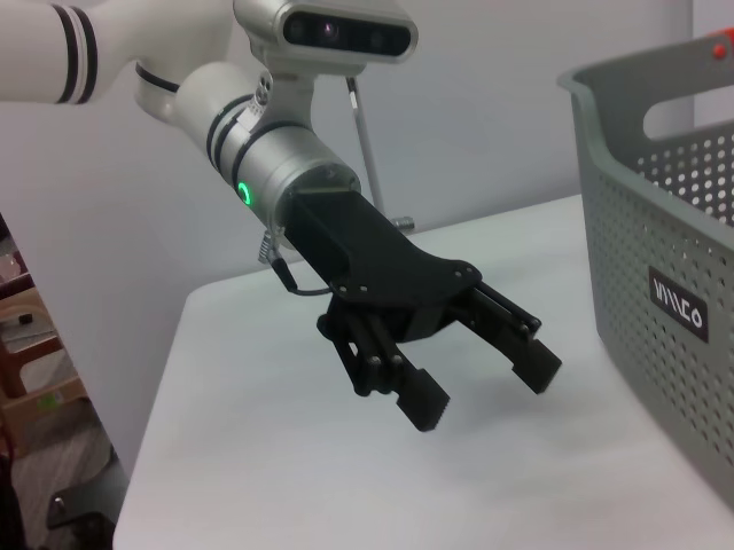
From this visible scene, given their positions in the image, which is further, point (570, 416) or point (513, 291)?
point (513, 291)

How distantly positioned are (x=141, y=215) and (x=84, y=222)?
0.194 ft

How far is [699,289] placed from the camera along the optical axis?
0.322 meters

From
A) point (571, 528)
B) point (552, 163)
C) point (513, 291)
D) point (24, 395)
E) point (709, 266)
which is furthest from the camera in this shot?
point (24, 395)

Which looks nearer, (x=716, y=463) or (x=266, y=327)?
(x=716, y=463)

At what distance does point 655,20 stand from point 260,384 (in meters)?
0.531

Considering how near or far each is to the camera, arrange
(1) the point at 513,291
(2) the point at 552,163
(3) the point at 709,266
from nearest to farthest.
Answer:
(3) the point at 709,266
(1) the point at 513,291
(2) the point at 552,163

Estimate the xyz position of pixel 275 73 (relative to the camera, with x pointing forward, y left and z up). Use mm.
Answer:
(383, 54, 113)

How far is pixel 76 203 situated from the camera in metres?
0.726

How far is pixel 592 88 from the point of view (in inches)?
18.16

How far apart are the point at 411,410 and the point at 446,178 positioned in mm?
463

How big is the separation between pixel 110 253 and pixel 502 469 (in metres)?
0.515

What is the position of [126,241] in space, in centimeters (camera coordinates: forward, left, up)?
(75.0, 26.6, 4.1)

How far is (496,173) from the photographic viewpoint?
0.758m

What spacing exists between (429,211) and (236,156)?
38.7cm

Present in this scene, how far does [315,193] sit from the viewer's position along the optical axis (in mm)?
396

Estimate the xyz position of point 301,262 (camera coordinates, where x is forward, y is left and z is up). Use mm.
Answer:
(772, 81, 18)

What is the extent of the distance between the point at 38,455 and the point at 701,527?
1837mm

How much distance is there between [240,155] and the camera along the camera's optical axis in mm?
406

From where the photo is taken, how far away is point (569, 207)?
742 mm

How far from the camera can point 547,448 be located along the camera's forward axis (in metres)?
0.422

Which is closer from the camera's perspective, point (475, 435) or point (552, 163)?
point (475, 435)

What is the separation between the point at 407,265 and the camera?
0.367 m
